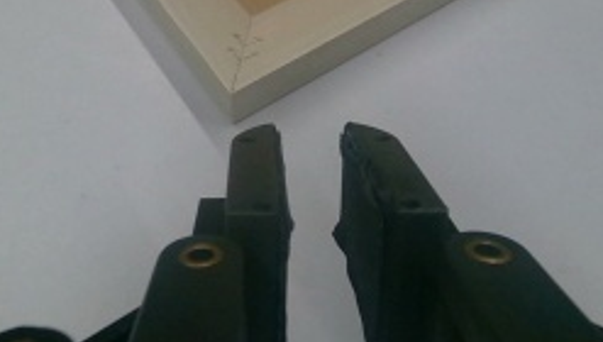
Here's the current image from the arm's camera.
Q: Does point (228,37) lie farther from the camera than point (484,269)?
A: yes
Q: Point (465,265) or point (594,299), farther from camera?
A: point (594,299)
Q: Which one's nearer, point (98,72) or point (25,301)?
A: point (25,301)
